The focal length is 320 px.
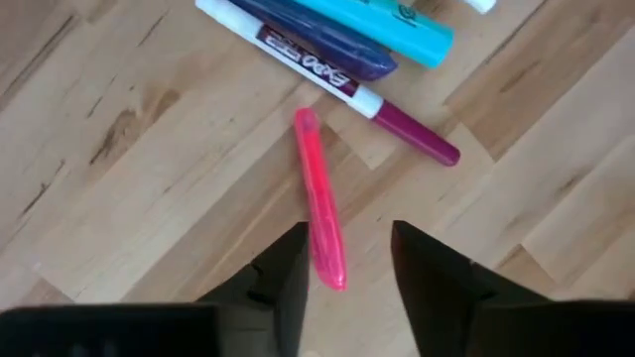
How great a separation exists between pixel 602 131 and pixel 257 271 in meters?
0.202

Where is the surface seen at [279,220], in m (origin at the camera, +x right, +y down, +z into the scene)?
(-0.021, 0.020, 0.158)

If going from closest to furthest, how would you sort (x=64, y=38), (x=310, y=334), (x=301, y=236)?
(x=301, y=236), (x=64, y=38), (x=310, y=334)

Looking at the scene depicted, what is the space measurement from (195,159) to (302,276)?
0.291ft

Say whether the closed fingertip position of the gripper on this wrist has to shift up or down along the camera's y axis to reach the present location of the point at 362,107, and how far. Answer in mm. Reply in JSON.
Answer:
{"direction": "up", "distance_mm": 51}

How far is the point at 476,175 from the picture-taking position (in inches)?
6.61

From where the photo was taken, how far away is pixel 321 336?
0.556ft

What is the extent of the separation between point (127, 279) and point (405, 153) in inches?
5.80

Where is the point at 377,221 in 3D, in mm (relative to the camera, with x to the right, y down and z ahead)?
(28, 22, 164)

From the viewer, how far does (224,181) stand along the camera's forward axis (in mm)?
152

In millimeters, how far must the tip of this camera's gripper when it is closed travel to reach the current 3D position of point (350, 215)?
53

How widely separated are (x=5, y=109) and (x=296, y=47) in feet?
0.413

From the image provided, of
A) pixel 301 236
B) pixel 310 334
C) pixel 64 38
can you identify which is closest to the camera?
pixel 301 236

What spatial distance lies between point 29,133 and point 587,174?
10.88 inches

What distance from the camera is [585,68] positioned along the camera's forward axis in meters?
0.167

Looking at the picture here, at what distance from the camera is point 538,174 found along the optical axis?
173 mm

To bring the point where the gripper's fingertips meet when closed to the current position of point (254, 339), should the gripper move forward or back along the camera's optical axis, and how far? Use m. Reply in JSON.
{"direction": "back", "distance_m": 0.061}

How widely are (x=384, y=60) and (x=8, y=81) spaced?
160 mm

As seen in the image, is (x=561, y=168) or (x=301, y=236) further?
(x=561, y=168)

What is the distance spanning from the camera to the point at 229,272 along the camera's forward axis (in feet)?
0.519

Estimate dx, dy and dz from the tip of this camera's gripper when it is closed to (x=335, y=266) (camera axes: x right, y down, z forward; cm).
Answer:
(-0.4, 2.5, 5.2)

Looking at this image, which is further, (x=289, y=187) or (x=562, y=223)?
(x=562, y=223)

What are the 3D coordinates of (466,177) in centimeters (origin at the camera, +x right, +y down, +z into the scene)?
(7.5, -0.1, 16.7)

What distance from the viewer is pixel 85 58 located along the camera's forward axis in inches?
5.38

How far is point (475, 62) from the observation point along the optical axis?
0.523 ft

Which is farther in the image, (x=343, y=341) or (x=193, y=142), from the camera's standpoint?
(x=343, y=341)

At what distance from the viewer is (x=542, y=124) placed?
169mm
